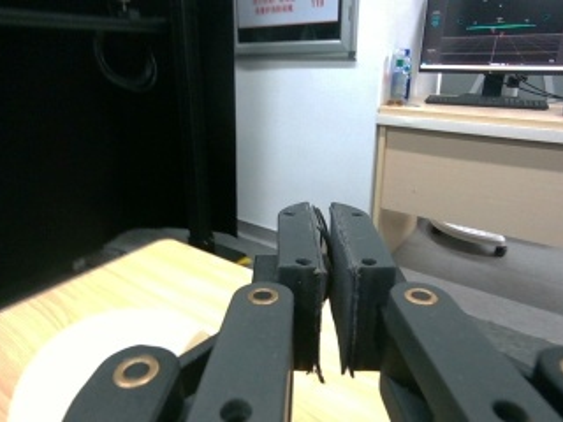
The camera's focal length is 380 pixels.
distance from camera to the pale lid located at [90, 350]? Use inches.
7.1in

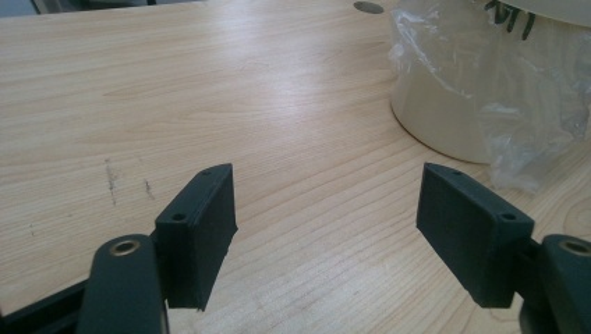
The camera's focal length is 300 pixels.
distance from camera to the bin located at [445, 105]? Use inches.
9.0in

